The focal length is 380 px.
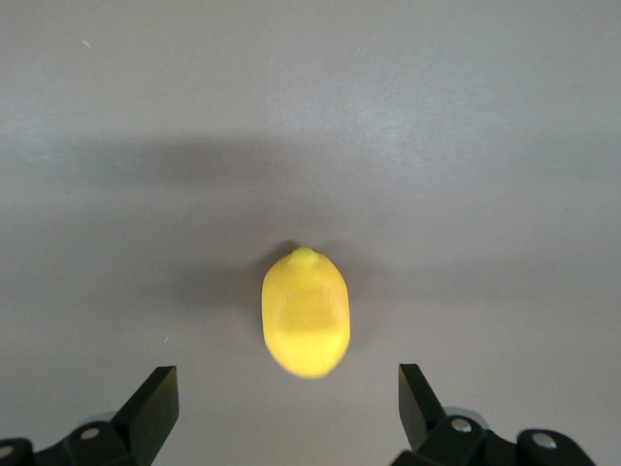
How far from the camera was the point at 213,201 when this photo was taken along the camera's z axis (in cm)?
26.8

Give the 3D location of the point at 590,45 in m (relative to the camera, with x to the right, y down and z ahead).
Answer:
(0.182, -0.124, 0.245)

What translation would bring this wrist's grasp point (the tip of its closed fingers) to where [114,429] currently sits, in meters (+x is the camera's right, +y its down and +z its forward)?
(-0.047, -0.003, -0.056)

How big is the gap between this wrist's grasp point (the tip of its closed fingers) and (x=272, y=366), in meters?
0.15

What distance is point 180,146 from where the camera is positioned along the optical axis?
25.8 centimetres

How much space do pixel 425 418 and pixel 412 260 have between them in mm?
175

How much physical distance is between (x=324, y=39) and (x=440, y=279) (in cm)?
18.8

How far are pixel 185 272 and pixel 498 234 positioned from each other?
0.23 metres

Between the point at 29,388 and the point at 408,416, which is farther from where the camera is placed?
the point at 29,388

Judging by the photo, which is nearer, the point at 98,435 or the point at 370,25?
the point at 98,435

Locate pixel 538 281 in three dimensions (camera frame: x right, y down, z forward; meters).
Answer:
(0.172, 0.036, 0.285)

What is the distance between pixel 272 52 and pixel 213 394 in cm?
26.3

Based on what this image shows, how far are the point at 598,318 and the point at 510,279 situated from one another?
82mm

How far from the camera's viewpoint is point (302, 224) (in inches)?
10.73

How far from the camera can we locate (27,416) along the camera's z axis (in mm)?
310

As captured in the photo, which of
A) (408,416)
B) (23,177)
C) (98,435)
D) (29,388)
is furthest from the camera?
(29,388)

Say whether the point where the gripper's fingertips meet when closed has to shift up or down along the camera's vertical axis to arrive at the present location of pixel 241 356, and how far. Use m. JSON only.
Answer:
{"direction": "down", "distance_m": 0.038}

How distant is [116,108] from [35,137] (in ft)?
0.20

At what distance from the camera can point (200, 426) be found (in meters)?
0.31

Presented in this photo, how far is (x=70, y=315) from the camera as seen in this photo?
288mm

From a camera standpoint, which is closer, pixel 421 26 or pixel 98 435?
pixel 98 435

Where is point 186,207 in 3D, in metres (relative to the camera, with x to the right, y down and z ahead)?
(-0.090, -0.019, 0.268)

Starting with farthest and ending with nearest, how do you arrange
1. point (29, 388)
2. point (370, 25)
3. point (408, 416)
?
point (29, 388) → point (370, 25) → point (408, 416)

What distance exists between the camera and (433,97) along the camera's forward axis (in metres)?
0.25

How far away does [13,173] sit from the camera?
0.857 ft

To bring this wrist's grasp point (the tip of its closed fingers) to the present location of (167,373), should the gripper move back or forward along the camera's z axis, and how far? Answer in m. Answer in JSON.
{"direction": "back", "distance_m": 0.023}

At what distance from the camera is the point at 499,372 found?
0.30 m
